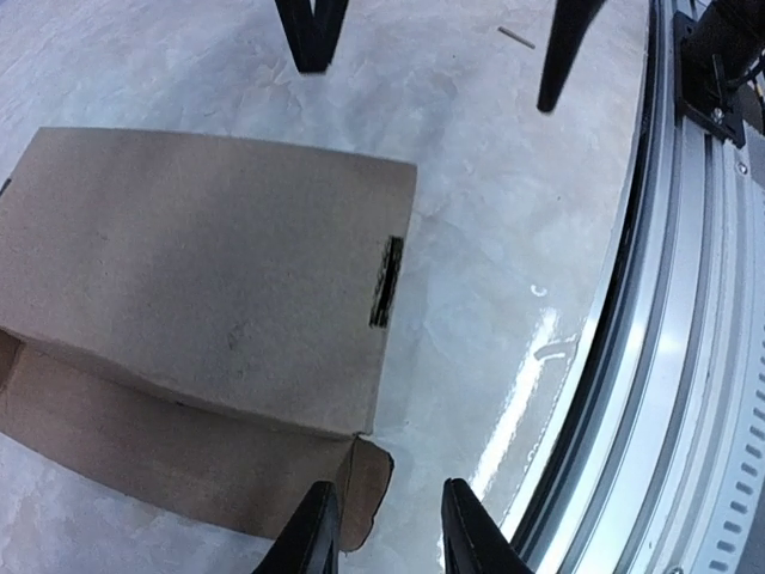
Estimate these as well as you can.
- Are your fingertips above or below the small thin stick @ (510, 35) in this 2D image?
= below
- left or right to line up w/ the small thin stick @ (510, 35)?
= right
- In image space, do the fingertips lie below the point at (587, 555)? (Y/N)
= N
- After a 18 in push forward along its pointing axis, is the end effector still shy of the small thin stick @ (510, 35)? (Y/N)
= N
